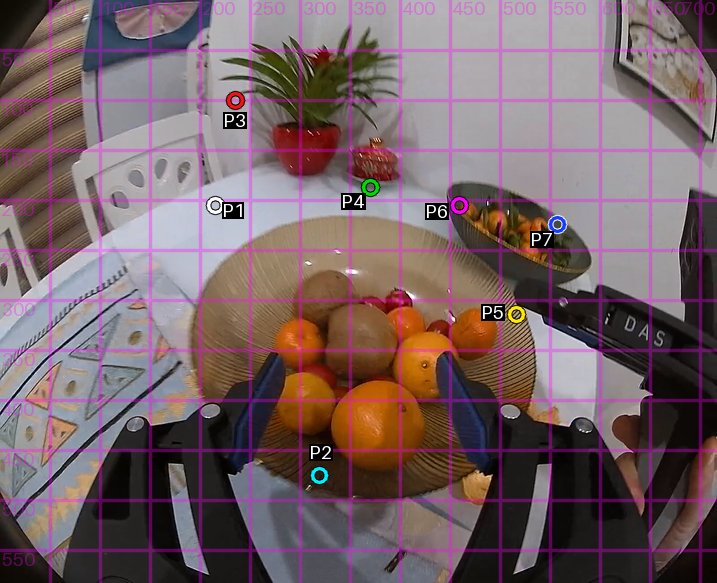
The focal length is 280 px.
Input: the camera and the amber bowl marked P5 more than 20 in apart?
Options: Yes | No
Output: No
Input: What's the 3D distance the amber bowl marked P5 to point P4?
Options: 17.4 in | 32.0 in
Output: 17.4 in
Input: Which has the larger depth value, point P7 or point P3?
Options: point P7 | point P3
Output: point P3
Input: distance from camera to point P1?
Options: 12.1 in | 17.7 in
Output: 17.7 in
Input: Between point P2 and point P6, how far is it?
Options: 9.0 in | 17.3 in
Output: 17.3 in
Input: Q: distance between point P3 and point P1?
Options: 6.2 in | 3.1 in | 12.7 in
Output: 12.7 in
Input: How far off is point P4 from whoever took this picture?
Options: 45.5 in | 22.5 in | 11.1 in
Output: 22.5 in
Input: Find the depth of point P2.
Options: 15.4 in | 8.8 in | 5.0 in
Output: 5.0 in
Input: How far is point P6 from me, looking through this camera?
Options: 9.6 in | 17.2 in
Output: 17.2 in
